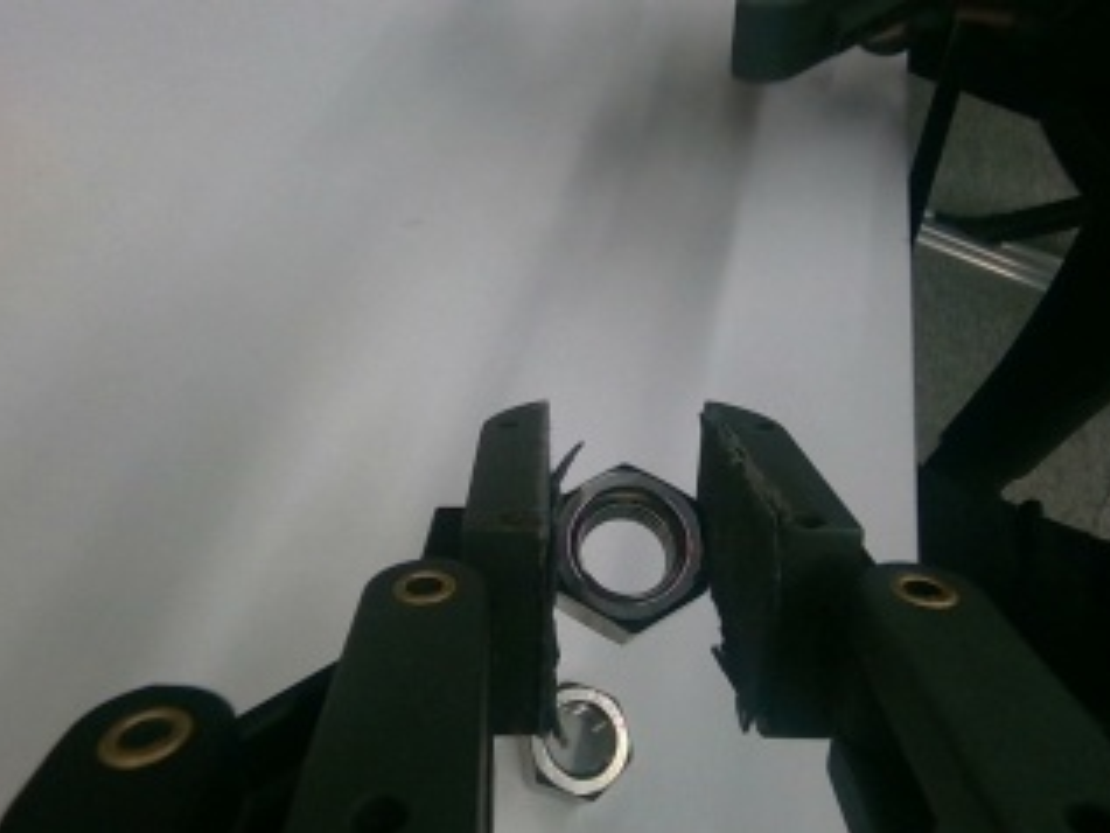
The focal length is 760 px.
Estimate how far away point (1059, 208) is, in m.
1.205
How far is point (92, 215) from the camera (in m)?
0.201
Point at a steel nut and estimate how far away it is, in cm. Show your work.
Location: (625, 495)
Endpoints: (623, 466), (635, 634)
Size in pixels = sqrt((635 - 623)**2 + (634 - 466)**2) = 168 px
True size ~ 2.0 cm
Distance from the camera = focal length * true size / size in pixels = 760 * 2.0 / 168 = 9.0 cm
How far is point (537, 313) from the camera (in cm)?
22.0
